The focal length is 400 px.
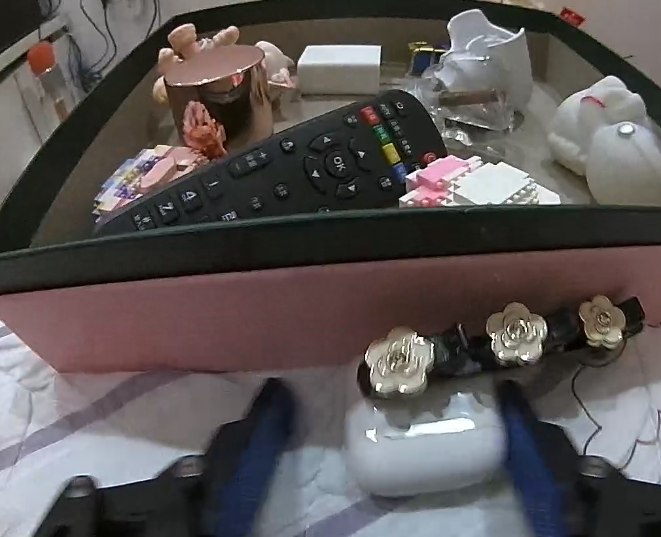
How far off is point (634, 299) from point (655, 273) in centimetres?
1.1

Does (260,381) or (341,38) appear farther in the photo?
(341,38)

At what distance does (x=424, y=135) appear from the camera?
0.536 ft

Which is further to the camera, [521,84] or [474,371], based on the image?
[521,84]

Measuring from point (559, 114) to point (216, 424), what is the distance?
0.196 metres

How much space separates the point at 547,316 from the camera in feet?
0.307

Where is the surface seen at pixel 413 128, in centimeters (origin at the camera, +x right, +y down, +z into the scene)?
(3.4, -6.0, 16.2)

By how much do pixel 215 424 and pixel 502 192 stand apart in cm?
11.5

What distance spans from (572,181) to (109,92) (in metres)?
0.235

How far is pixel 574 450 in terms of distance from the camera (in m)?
0.073

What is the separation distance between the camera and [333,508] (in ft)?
0.308

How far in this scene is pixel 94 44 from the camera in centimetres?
89.0

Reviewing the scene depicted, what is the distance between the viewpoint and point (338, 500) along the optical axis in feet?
0.313

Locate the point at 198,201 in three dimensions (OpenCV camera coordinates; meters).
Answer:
(-0.044, -0.022, 0.128)

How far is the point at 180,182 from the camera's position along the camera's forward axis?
0.129m

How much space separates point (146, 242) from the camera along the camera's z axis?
83 millimetres

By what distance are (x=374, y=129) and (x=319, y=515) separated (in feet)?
0.449

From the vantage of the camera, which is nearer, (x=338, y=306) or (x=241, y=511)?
(x=241, y=511)

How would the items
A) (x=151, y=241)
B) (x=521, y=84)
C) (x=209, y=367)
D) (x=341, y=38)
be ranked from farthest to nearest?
(x=341, y=38) → (x=521, y=84) → (x=209, y=367) → (x=151, y=241)

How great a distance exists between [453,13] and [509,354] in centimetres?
25.3

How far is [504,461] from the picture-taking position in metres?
0.090

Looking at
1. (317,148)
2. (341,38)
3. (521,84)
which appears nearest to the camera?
(317,148)

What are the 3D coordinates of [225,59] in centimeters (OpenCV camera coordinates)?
(-4.9, -9.1, 15.7)
